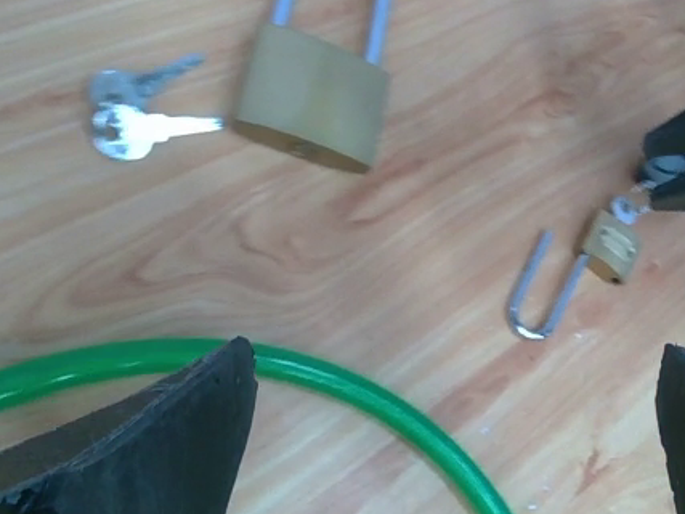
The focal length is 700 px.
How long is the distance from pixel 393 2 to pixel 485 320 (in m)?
0.151

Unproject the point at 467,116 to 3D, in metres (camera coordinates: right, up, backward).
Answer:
(0.059, 0.066, -0.323)

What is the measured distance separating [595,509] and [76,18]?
29.3cm

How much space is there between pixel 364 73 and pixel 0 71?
5.06 inches

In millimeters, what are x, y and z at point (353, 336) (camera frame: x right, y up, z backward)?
(5, -32, -280)

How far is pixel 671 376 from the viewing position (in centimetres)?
12.9

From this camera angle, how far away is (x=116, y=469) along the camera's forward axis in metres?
0.092

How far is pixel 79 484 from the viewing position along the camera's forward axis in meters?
0.084

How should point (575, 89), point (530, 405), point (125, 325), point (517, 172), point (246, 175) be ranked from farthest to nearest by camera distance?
point (575, 89), point (517, 172), point (530, 405), point (246, 175), point (125, 325)

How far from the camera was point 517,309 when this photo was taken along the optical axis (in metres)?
0.309

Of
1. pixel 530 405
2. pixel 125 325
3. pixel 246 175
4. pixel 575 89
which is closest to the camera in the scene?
pixel 125 325

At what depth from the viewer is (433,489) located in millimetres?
277

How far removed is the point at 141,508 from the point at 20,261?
6.66 inches

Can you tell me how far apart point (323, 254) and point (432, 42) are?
4.68 inches

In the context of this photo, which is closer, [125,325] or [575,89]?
[125,325]

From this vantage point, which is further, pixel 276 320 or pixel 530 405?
pixel 530 405

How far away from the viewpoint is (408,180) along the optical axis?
11.98 inches

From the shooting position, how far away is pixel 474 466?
27.3 centimetres

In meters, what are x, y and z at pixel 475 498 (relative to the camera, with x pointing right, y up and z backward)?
(0.054, -0.098, -0.272)

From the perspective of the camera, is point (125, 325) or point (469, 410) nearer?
point (125, 325)

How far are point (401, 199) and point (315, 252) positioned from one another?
0.154ft

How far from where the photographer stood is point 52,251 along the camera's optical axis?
25.1cm

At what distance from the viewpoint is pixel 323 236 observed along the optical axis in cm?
28.5
